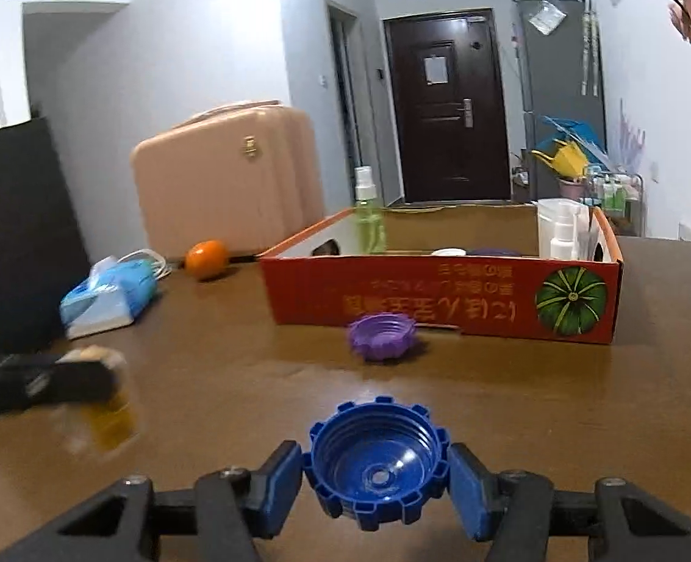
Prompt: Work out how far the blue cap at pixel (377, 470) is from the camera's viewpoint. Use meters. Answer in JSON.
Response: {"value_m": 0.137}

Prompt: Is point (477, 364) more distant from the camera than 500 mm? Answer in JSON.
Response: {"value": false}

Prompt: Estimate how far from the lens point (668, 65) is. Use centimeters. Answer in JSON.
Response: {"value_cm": 119.5}

